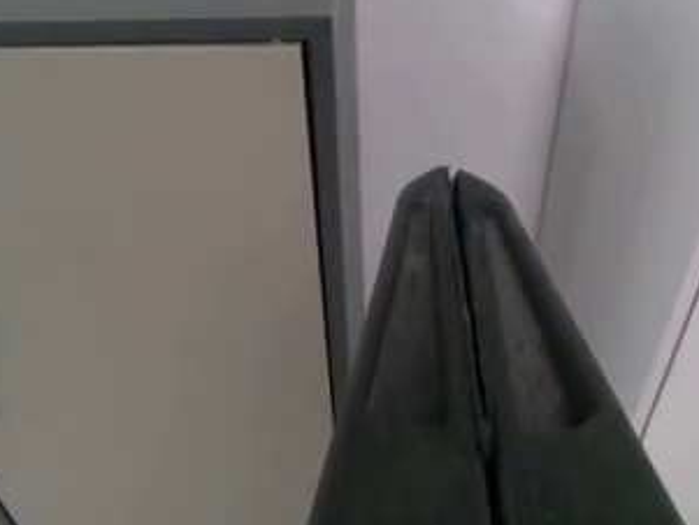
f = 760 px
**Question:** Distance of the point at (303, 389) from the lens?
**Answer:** 42 cm

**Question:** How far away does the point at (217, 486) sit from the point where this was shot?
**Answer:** 47 cm

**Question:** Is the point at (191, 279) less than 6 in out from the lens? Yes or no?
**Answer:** No

